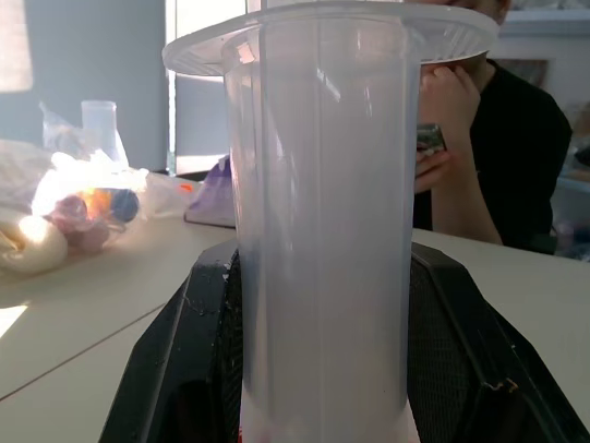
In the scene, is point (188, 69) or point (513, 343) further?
point (188, 69)

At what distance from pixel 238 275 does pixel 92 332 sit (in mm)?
272

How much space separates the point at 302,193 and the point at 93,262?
0.40 metres

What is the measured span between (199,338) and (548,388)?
0.05 metres

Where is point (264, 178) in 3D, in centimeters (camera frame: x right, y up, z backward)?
(-0.6, 0.8, -7.8)

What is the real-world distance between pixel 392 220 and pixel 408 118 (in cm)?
1.9

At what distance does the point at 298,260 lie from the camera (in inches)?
3.06

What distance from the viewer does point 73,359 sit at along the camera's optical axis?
0.28 meters

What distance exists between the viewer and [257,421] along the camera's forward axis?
0.289ft

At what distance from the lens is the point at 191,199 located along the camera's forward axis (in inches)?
22.41

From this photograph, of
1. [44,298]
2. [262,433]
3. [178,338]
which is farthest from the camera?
[44,298]

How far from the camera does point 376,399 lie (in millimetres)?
83

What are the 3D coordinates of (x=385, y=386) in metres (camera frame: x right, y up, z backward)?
(0.017, -0.032, -0.084)

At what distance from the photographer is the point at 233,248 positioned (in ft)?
0.30

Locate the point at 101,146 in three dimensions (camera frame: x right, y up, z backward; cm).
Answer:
(-27.1, 10.5, -59.3)

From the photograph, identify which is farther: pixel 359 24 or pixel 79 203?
pixel 79 203

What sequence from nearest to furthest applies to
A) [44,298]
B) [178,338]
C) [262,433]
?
[178,338] → [262,433] → [44,298]

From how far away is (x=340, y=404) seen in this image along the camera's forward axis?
0.265ft

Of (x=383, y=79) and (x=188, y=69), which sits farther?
(x=188, y=69)

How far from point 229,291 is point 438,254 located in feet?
0.14

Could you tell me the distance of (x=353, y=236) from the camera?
3.01 inches

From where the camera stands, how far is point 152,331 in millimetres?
69

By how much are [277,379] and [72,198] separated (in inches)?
15.20
